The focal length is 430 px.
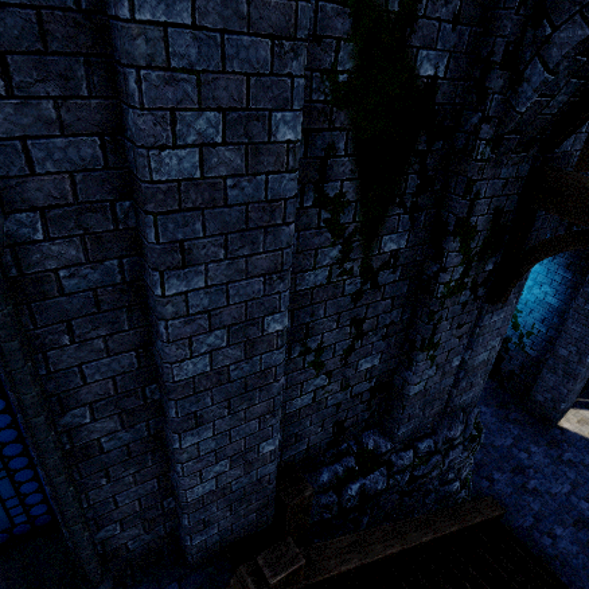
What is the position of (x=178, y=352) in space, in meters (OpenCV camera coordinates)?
(-0.82, 0.42, 3.12)

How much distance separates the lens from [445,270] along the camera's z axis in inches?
177

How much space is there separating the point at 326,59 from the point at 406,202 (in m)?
1.56

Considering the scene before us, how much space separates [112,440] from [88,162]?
2.20 meters

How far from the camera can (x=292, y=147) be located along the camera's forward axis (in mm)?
2830

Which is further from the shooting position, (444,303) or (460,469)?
(460,469)

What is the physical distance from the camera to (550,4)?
3.26 meters

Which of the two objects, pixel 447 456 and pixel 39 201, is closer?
pixel 39 201

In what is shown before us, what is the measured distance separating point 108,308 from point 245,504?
274 centimetres

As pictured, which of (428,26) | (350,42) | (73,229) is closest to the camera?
(73,229)

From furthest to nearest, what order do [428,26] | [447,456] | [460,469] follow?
[460,469] → [447,456] → [428,26]

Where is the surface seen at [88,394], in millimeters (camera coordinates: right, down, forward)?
(-1499, 742, 3232)

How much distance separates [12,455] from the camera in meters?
3.65

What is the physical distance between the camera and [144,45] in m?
2.16

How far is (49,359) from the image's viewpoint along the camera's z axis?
2950mm

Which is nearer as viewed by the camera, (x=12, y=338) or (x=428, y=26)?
(x=12, y=338)

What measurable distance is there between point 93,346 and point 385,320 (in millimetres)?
2989

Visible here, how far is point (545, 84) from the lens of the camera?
11.3 ft

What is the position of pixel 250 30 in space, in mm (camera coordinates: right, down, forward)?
(-222, -1401, 2372)

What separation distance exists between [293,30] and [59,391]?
279 cm

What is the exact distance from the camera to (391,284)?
4.56 metres

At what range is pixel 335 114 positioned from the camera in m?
3.22

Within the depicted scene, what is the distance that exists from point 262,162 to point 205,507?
3301 mm
